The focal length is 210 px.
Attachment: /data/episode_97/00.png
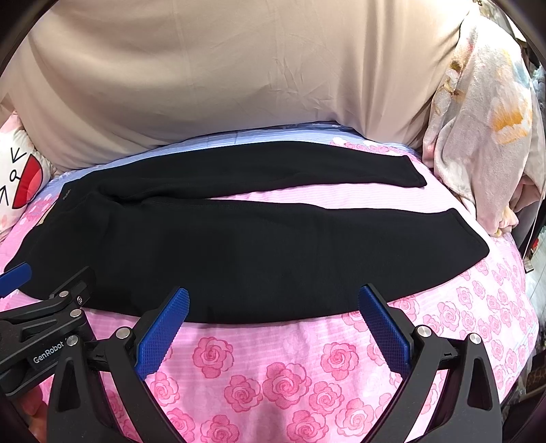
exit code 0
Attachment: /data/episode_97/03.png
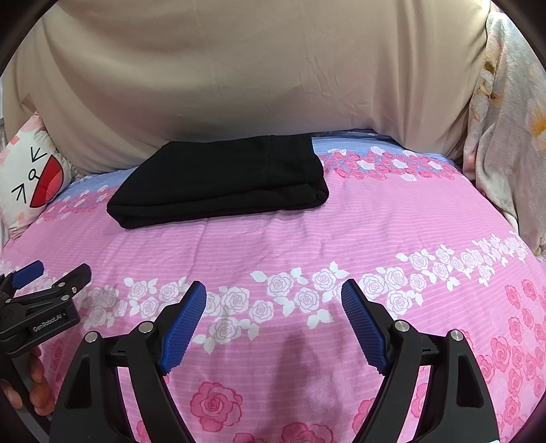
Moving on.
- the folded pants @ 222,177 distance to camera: 24.6 cm
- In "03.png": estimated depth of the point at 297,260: 18.7 cm
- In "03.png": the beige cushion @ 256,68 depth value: 29.2 cm
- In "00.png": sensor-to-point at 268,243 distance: 24.1 cm
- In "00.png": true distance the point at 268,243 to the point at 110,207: 27.4 cm
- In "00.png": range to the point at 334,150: 41.4 cm
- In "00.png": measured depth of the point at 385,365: 14.3 cm
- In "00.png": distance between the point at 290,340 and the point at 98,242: 29.2 cm
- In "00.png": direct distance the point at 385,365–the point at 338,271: 11.4 cm
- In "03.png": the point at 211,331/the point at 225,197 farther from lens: The point at 225,197
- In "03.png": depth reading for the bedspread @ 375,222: 22.7 cm
